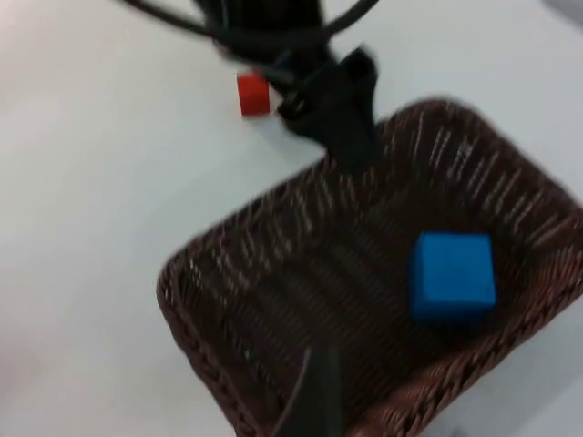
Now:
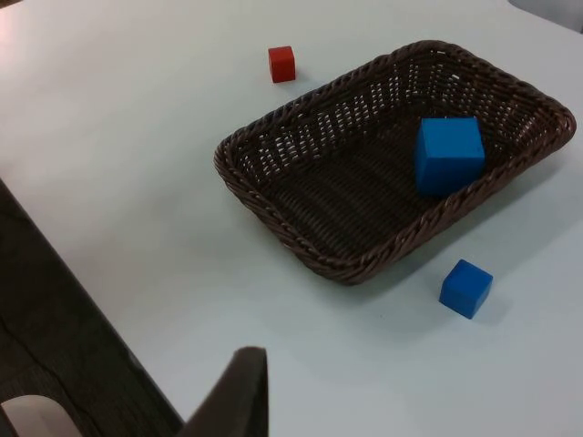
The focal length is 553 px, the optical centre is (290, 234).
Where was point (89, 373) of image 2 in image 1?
hidden
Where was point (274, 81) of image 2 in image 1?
[244, 115]
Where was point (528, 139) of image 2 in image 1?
[549, 249]
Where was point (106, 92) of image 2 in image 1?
[33, 122]
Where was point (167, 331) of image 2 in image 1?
out of view
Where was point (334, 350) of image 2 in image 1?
out of view
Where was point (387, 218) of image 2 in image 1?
[371, 351]
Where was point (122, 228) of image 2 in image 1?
[47, 345]
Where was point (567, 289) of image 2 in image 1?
out of view
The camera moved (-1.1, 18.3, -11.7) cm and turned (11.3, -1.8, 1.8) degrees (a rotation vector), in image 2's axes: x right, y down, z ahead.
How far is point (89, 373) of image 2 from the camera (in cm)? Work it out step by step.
Match in image 1: hidden, so can't triangulate
Depth by eye ≈ 127.3 cm
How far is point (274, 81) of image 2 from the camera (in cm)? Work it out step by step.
Match in image 1: (244, 115)
Lens distortion: small
Without the rotation = (244, 115) rotated by (-11.3, 1.8, -1.8) degrees = (260, 227)
Shift in y = 227 − 81 = 146 px
Pixels from centre = 227 − 234 = -7 px
Depth = (focal length × move down − pixels from centre × move ahead) / shift = (553 × 18.3 − (-7) × (-11.7)) / 146 = (10119.9 − 81.9) / 146 = 10038 / 146 = 68.8 cm
